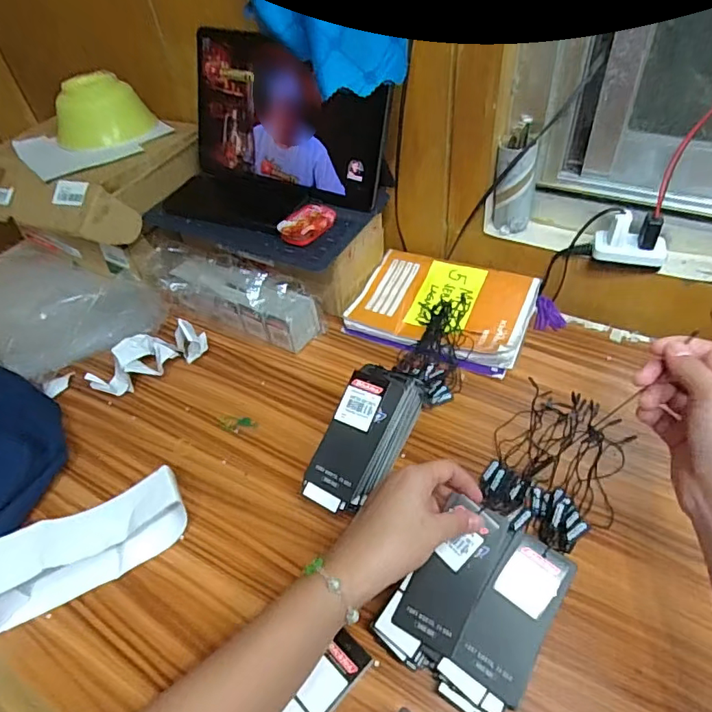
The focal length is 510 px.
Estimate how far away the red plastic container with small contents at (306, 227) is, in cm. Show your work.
Edge pixels: (284, 241), (329, 207)
Physical span ≈ 6.4 cm
Span in pixels = √((329 − 284)² + (241 − 207)²) = 56 px
Distance from the camera = focal length × physical span / span in pixels = 510 × 6.4 / 56 = 58.3 cm
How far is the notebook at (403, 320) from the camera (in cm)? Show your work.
Edge pixels: (364, 287), (527, 329)
Physical span ≈ 20.7 cm
Span in pixels = √((527 − 364)² + (329 − 287)²) = 168 px
Distance from the camera = focal length × physical span / span in pixels = 510 × 20.7 / 168 = 62.8 cm
